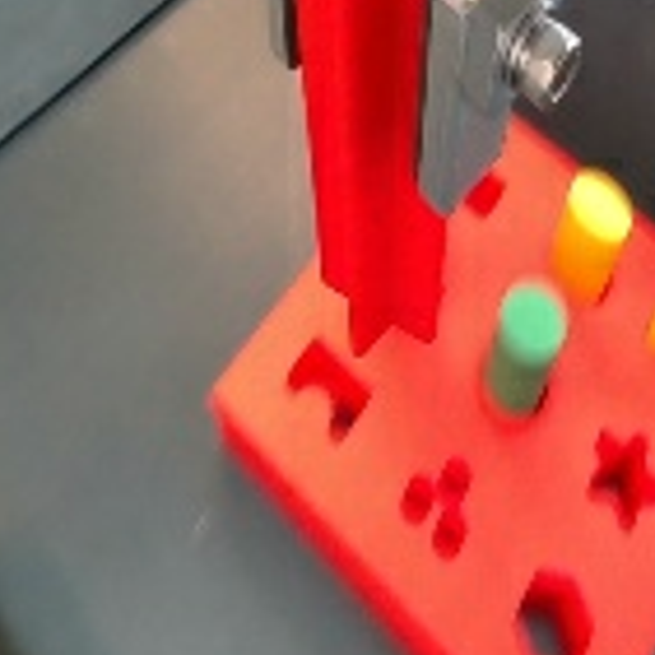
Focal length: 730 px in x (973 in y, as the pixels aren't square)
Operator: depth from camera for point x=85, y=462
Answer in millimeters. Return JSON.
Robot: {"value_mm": 436}
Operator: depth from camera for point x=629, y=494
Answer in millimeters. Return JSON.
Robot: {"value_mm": 391}
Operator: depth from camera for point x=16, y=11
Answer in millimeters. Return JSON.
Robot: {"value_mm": 516}
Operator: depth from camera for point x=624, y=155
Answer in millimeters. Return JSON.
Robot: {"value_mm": 482}
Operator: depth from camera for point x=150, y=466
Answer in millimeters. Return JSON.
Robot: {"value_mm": 435}
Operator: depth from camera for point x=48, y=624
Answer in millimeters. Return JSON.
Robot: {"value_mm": 403}
